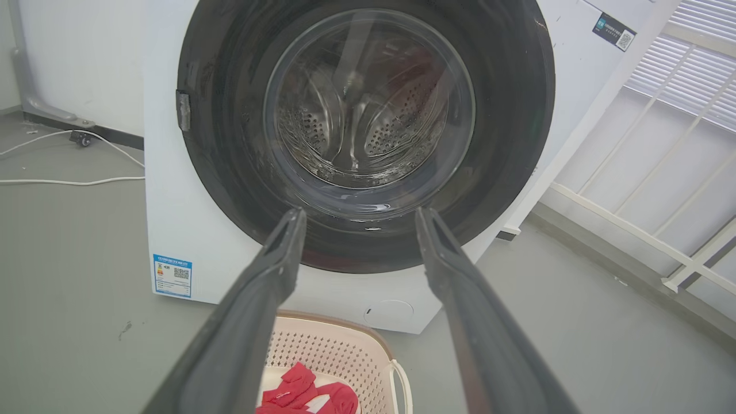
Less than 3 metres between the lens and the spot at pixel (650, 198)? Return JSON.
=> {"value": true}
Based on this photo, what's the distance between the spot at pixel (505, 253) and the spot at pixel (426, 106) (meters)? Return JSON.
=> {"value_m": 1.05}
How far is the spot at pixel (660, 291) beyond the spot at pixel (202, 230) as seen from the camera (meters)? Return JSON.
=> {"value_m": 0.80}
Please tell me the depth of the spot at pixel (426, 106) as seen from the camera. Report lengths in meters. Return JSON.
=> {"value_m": 0.44}
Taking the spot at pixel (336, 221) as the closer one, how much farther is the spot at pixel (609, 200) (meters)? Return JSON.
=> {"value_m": 0.95}
